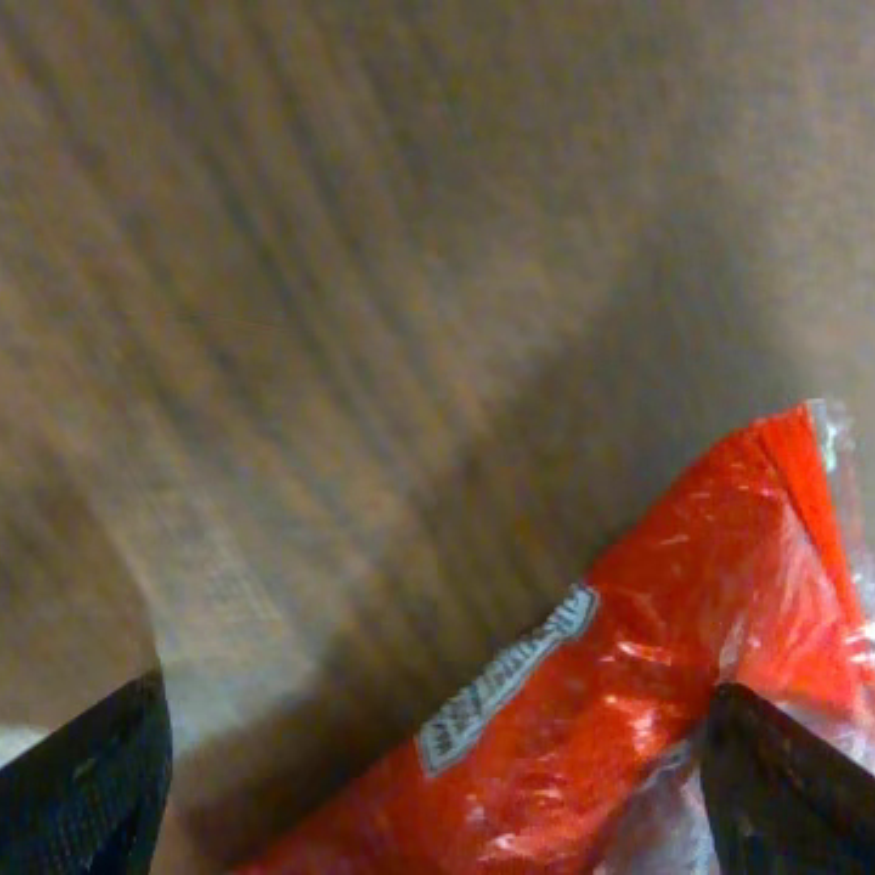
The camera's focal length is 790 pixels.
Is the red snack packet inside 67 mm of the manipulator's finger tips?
Yes
